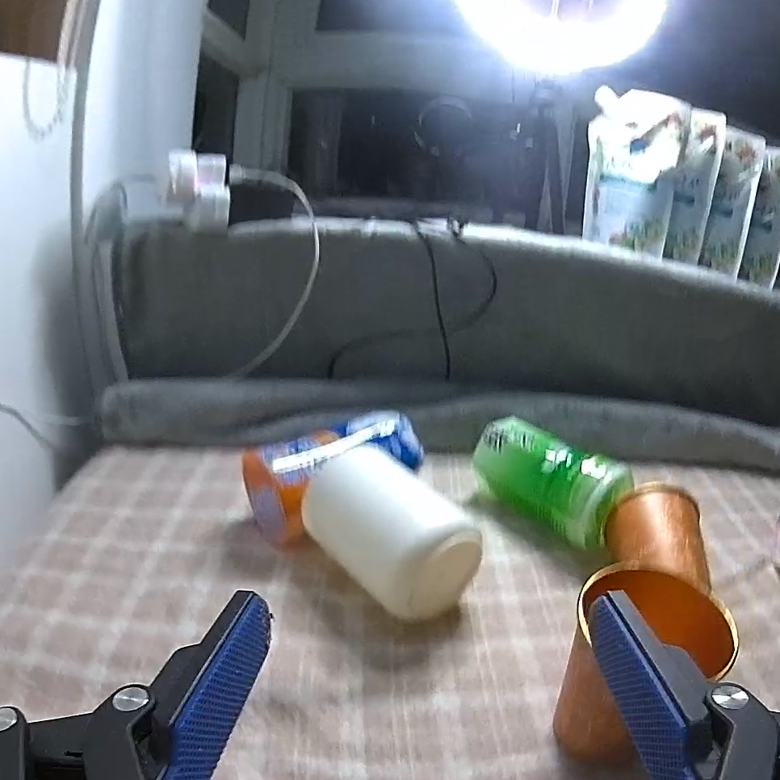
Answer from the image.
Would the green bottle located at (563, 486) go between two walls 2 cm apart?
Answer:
No
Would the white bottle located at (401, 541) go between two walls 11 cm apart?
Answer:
Yes
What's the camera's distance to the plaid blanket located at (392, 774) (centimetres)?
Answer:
19.4
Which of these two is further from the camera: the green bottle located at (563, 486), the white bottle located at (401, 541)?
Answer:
green bottle
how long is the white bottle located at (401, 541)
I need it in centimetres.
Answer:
11.1
